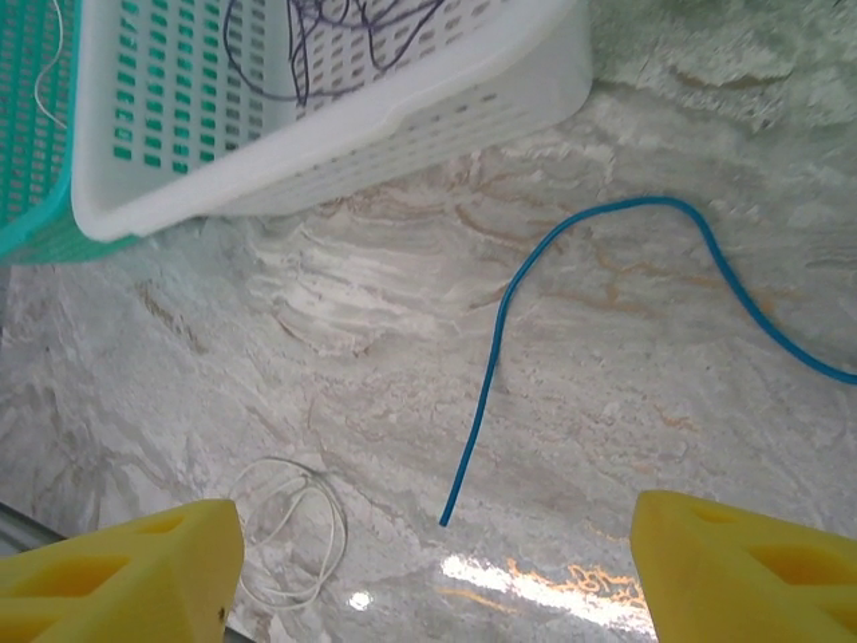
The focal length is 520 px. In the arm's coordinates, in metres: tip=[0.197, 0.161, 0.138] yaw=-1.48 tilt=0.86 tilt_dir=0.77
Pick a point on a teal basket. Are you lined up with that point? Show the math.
Teal basket: at (40, 233)
Spot straight below the gripper: (634, 467)
Gap right in the picture: about -0.298 m
Gap up in the picture: about 0.131 m
Picture right, in the arm's axes = (cos(yaw), sin(yaw)) = (cos(-1.48), sin(-1.48)) = (0.091, -0.996)
Picture up, in the arm's axes = (-sin(yaw), cos(yaw)) = (0.996, 0.091)
Move = gap right * picture right + gap up * picture up = -0.298 * (0.091, -0.996) + 0.131 * (0.996, 0.091) = (0.103, 0.309) m
Target = tip + move = (0.197, 0.161) + (0.103, 0.309) = (0.300, 0.470) m
Length of the move = sqrt(0.103^2 + 0.309^2) = 0.326 m
Lined up (within 0.02 m)? 0.326 >= 0.02, so no
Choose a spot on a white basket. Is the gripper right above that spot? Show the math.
White basket: at (177, 144)
Spot straight below the gripper: (634, 467)
Gap right in the picture: about -0.205 m
Gap up in the picture: about 0.168 m
Picture right, in the arm's axes = (cos(yaw), sin(yaw)) = (cos(-1.48), sin(-1.48)) = (0.091, -0.996)
Picture up, in the arm's axes = (-sin(yaw), cos(yaw)) = (0.996, 0.091)
Move = gap right * picture right + gap up * picture up = -0.205 * (0.091, -0.996) + 0.168 * (0.996, 0.091) = (0.149, 0.219) m
Target = tip + move = (0.197, 0.161) + (0.149, 0.219) = (0.346, 0.380) m
Length of the move = sqrt(0.149^2 + 0.219^2) = 0.265 m
Lined up (within 0.02 m)? 0.265 >= 0.02, so no
